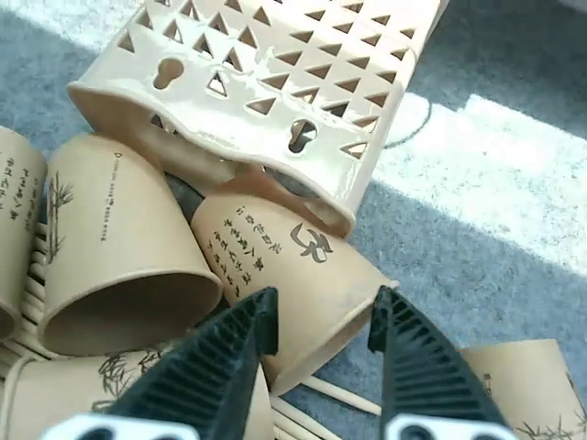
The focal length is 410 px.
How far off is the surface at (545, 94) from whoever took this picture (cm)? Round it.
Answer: 30 cm.
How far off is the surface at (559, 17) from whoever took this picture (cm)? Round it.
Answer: 33 cm.
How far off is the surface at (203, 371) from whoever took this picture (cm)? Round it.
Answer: 9 cm.
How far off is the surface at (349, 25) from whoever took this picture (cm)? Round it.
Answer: 22 cm.
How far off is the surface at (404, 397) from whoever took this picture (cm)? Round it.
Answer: 8 cm.
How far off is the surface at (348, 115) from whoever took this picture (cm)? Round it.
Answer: 20 cm.
